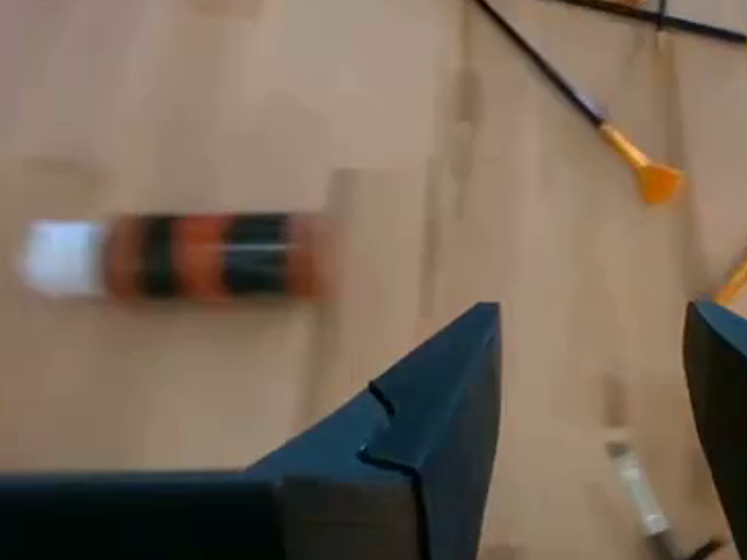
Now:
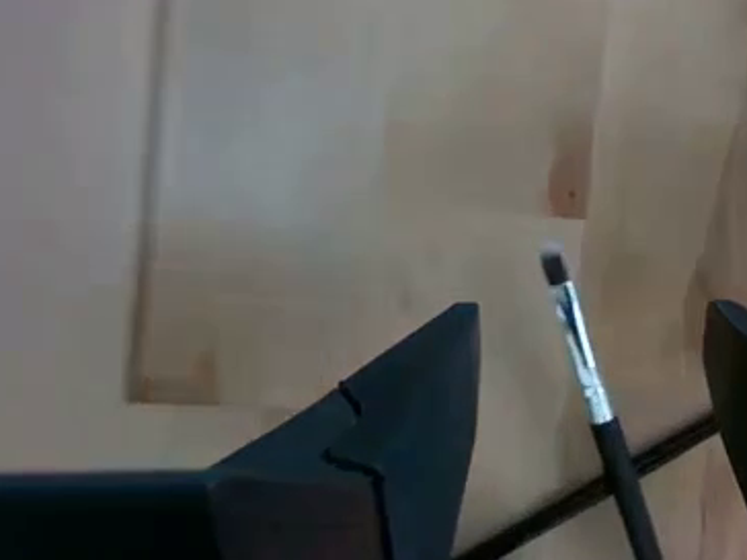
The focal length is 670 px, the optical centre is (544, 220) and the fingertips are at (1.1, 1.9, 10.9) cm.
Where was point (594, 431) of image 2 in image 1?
[652, 541]
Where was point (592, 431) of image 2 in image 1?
[650, 542]
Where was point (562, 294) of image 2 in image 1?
[622, 463]
